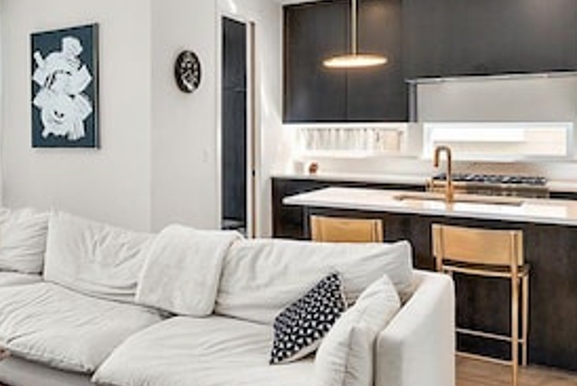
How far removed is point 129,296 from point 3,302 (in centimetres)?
69

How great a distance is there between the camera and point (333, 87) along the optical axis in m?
6.65

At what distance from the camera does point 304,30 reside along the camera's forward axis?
673cm

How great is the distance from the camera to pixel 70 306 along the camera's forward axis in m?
3.38

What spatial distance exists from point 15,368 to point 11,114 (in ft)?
8.97

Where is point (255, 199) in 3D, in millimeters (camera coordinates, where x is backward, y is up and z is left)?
(-6444, -52, 349)

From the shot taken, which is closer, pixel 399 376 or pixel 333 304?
pixel 399 376

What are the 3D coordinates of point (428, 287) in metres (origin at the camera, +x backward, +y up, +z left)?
(-3.07, -0.40, -0.58)

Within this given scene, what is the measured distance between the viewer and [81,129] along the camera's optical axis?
15.6ft

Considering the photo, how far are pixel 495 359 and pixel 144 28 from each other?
121 inches

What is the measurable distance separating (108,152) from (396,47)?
10.1 feet

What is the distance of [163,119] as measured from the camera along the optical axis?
470 cm

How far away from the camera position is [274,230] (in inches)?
266

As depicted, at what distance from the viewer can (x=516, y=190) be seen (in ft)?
18.9

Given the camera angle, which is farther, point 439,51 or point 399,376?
point 439,51

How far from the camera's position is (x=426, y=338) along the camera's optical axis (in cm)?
269

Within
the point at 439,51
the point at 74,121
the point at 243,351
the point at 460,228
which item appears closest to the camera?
the point at 243,351

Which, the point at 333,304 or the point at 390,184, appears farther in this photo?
the point at 390,184

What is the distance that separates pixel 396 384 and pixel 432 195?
8.24ft

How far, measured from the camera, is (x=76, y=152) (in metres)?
4.86

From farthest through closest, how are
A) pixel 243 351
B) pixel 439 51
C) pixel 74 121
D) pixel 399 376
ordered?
pixel 439 51
pixel 74 121
pixel 243 351
pixel 399 376

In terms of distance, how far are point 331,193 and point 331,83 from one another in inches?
85.2

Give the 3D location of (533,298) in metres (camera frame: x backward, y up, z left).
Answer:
(-4.14, -0.57, -1.34)
